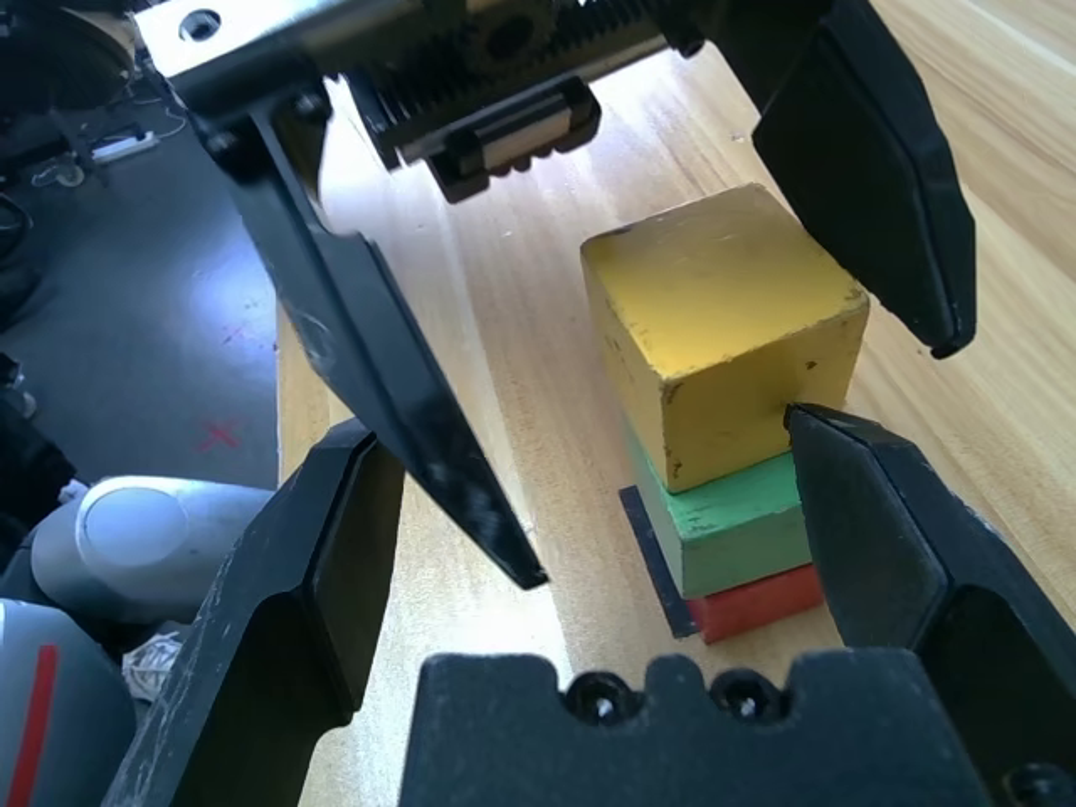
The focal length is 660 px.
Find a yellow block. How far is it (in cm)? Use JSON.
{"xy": [730, 320], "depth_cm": 11.6}
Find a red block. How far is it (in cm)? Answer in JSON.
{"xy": [748, 606], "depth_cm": 18.2}
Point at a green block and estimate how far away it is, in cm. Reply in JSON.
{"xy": [730, 530], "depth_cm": 13.8}
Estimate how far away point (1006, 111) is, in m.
0.32
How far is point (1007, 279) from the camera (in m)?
0.26
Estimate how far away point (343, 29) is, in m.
0.09
